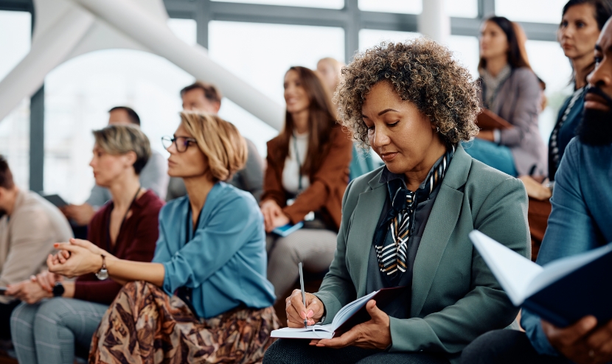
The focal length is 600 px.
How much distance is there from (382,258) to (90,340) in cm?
146

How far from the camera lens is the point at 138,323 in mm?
2035

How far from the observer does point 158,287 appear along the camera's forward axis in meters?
2.19

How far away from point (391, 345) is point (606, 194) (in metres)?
0.55

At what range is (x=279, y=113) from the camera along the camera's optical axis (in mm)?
5027

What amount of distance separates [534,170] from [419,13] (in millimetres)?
3497

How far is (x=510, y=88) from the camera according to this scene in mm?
3219

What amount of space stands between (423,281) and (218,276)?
1.09 meters

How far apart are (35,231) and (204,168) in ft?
3.70

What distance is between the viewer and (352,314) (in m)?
1.29

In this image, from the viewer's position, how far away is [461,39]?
6348 mm

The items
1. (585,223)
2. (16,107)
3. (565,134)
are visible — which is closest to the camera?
(585,223)

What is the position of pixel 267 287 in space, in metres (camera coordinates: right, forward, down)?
(-0.15, 2.36, 0.41)

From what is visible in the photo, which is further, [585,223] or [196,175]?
[196,175]

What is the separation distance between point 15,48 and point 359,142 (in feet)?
16.2

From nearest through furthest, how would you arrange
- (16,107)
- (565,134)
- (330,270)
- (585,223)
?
(585,223), (330,270), (565,134), (16,107)

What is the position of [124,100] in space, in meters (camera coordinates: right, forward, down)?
(-1.75, 5.82, -0.78)

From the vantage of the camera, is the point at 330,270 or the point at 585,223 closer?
the point at 585,223

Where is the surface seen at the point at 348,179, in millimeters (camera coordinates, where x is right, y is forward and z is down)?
(220, 3139, -13)

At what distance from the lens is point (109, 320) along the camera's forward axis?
6.69 feet

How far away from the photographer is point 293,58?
5.92m

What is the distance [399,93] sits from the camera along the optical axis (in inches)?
59.7

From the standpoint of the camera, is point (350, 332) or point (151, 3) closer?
point (350, 332)
